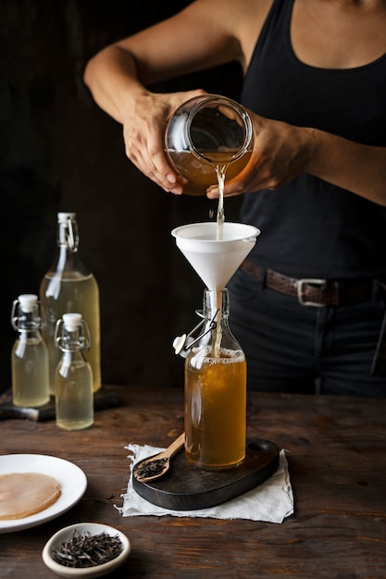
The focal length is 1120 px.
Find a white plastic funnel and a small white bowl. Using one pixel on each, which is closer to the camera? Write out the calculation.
White plastic funnel: at (216, 250), depth: about 138.3 cm
Small white bowl: at (84, 570), depth: about 123.9 cm
Comparison: 123.9 < 138.3
Closer: small white bowl
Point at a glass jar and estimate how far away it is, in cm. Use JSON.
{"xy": [208, 141], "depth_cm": 158.6}
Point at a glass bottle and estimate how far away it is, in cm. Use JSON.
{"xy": [70, 296], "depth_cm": 172.9}
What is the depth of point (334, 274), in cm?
184.7
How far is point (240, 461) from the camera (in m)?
1.465
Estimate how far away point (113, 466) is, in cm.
150.4
